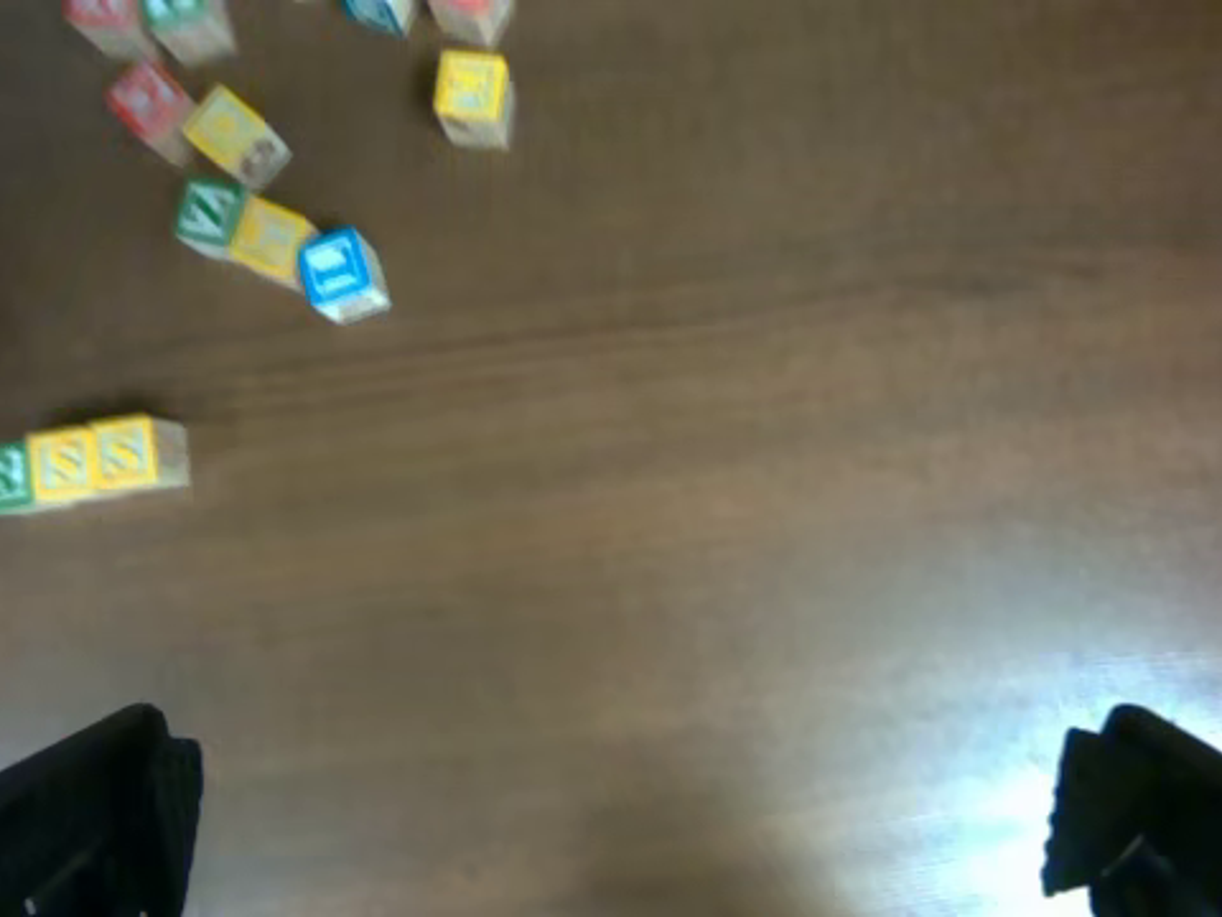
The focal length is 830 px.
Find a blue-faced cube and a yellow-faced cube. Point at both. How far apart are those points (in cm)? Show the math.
Blue-faced cube: at (339, 266), depth ≈ 38.3 cm
Yellow-faced cube: at (271, 233), depth ≈ 38.7 cm
Difference in the image plane ≈ 3.7 cm
Depth difference = 38.7 - 38.3 = 0.4 cm
Distance = √(difference in the image plane² + depth difference²) = √(3.7² + 0.4²) = 3.7 cm
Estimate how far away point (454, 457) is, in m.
0.41
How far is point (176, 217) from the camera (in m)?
0.42
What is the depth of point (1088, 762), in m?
0.09
